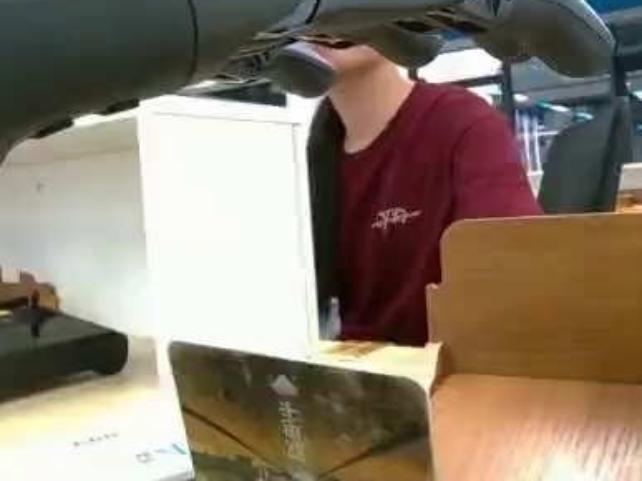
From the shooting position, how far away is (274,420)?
0.412 ft

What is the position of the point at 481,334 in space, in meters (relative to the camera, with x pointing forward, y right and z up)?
(0.256, 0.059, -0.034)

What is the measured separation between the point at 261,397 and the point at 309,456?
0.013 metres

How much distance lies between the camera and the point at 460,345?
0.859ft

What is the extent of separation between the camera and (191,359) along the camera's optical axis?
132 mm

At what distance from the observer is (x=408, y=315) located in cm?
82.6

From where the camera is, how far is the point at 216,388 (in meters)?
0.131

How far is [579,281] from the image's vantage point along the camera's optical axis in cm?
23.5

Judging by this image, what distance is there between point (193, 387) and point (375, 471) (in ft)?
0.124

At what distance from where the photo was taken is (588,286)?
0.765ft

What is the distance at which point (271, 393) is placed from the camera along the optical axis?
0.407ft

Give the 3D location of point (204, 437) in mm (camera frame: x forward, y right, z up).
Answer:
(137, -21, -36)

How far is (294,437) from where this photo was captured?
0.408 ft

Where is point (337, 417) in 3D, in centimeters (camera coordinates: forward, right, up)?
(11.8, 0.3, -2.9)
